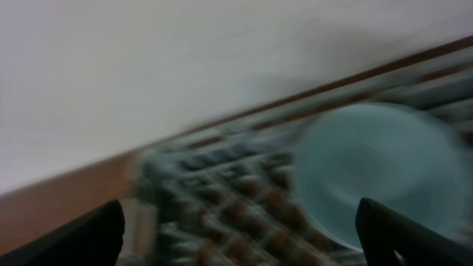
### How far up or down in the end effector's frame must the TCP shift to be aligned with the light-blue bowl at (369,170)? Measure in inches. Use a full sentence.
The up/down move of the end effector in its own frame that lines it up with the light-blue bowl at (369,170) is 3.7 inches down.

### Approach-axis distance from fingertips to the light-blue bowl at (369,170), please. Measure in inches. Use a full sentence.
The light-blue bowl at (369,170) lies ahead of the gripper tips, along the gripper axis, by 7.0 inches.

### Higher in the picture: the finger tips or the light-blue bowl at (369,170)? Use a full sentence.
The light-blue bowl at (369,170) is higher in the picture.

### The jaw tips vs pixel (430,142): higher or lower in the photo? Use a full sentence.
In the photo, the jaw tips appear lower than pixel (430,142).

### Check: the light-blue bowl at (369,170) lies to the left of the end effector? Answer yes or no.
No

